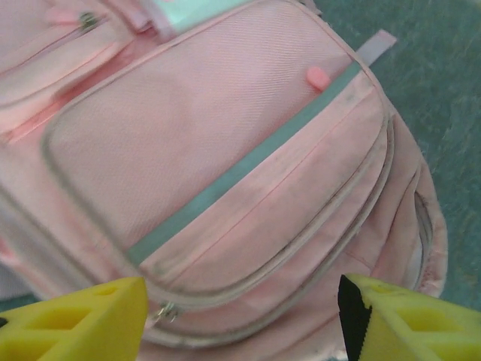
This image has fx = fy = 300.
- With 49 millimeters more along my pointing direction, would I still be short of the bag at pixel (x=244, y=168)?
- yes
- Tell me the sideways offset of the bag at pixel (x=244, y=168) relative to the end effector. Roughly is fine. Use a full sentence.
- The horizontal offset in the image from the tool tip to the bag at pixel (x=244, y=168) is 2 millimeters right.
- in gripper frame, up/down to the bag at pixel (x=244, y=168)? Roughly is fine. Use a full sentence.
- In gripper coordinates, the vertical delta from the gripper's pointing axis to the bag at pixel (x=244, y=168) is 2 millimeters up.
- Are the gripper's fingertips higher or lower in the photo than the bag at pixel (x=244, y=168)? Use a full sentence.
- The gripper's fingertips are lower in the photo.
